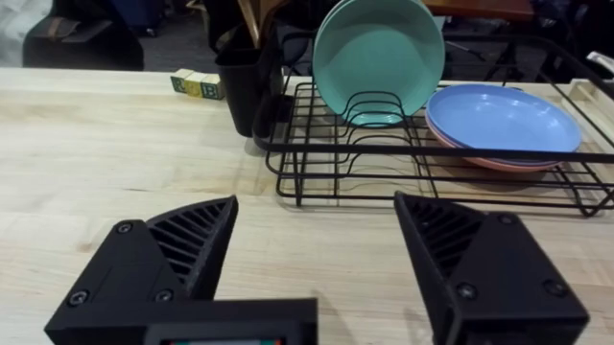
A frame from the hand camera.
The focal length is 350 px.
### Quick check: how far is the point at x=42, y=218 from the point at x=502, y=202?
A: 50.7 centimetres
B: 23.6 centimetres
A

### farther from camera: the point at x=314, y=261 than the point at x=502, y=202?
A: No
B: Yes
A

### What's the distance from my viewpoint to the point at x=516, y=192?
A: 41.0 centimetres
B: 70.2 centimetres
A

